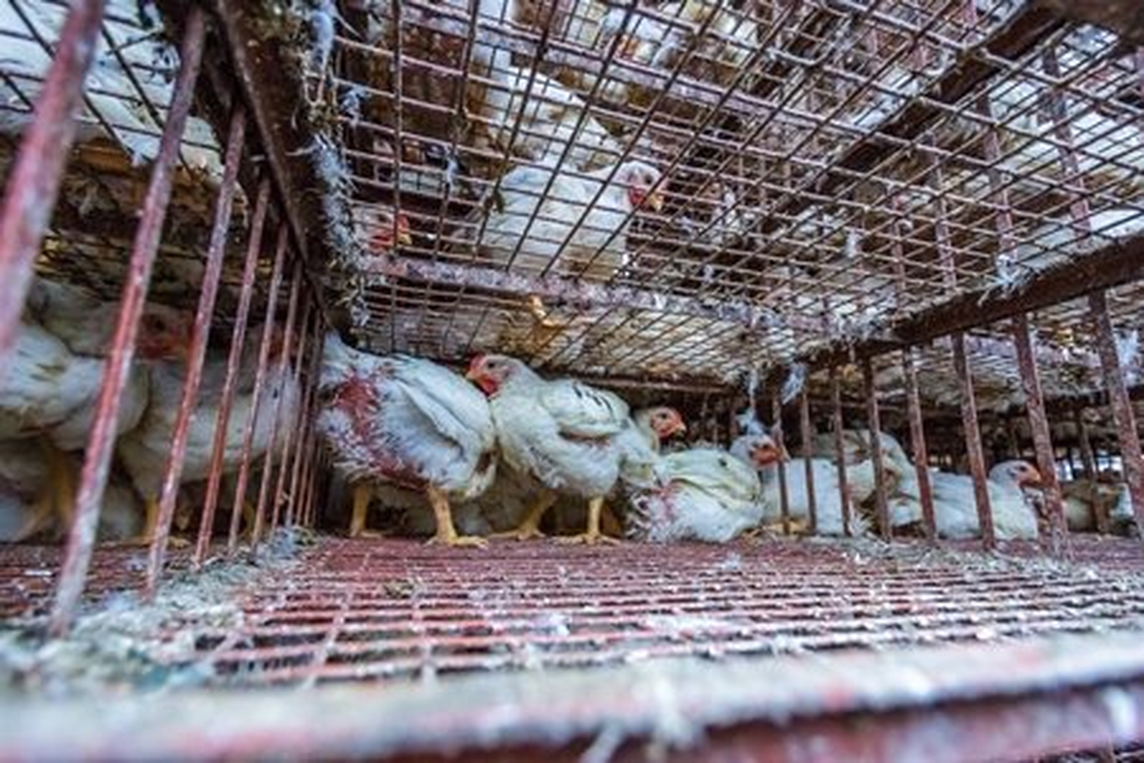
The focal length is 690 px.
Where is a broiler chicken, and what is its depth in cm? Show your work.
Position in the image: (405, 431)
Edge pixels: (324, 362), (479, 494)
Size in the image = √((479 - 324)² + (494 - 362)²) = 204 px
Real size ≈ 30.3 cm
Depth = focal length × real size / size in the image = 690 × 30.3 / 204 = 102.5 cm
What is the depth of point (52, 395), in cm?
74.2
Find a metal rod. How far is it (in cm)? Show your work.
Position in the image: (125, 329)
Edge pixels: (59, 629), (197, 8)
Size in the image = √((197 - 59)² + (629 - 8)²) = 636 px
Real size ≈ 34.8 cm
Depth = focal length × real size / size in the image = 690 × 34.8 / 636 = 37.8 cm
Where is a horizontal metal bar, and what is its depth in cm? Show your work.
Position in the image: (598, 293)
Edge pixels: (359, 263), (878, 334)
Size in the image = √((878 - 359)² + (334 - 263)²) = 524 px
Real size ≈ 67.5 cm
Depth = focal length × real size / size in the image = 690 × 67.5 / 524 = 88.9 cm
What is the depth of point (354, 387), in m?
1.014
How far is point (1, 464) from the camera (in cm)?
83.4
